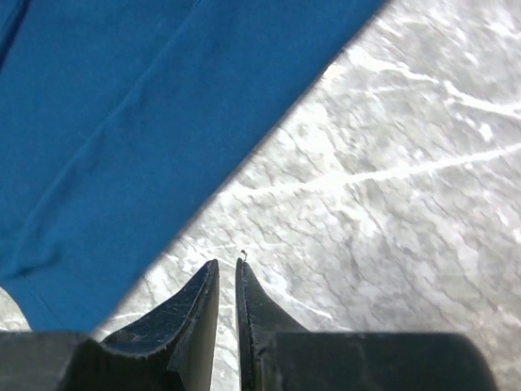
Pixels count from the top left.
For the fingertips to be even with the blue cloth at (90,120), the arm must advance 12.6 cm.
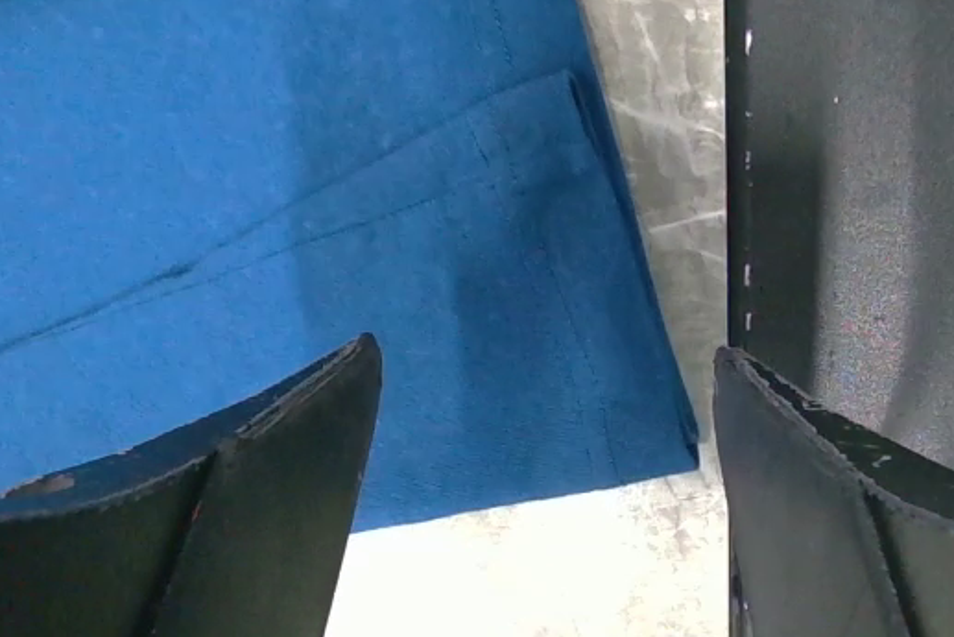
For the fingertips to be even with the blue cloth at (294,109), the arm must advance 7.0 cm.
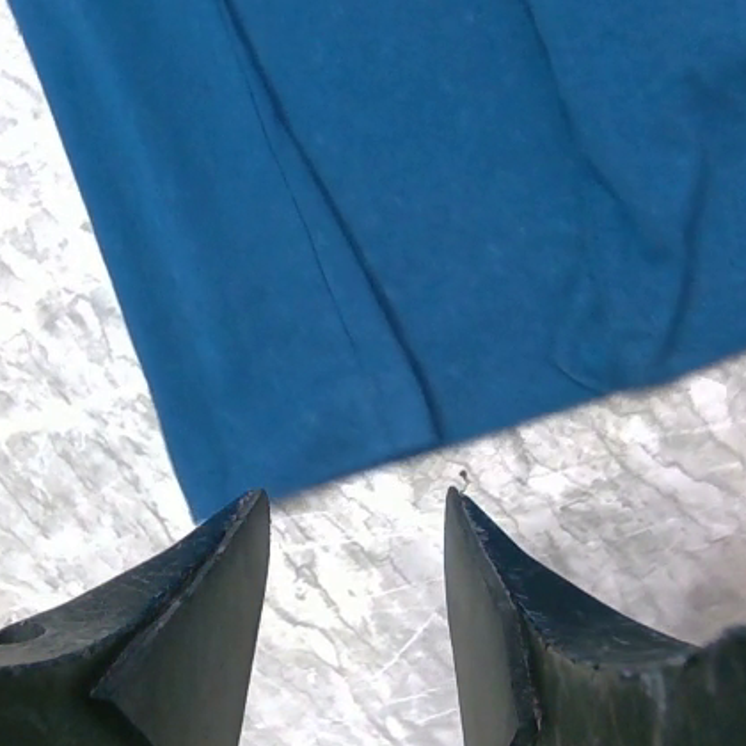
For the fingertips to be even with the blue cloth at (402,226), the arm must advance 11.8 cm.
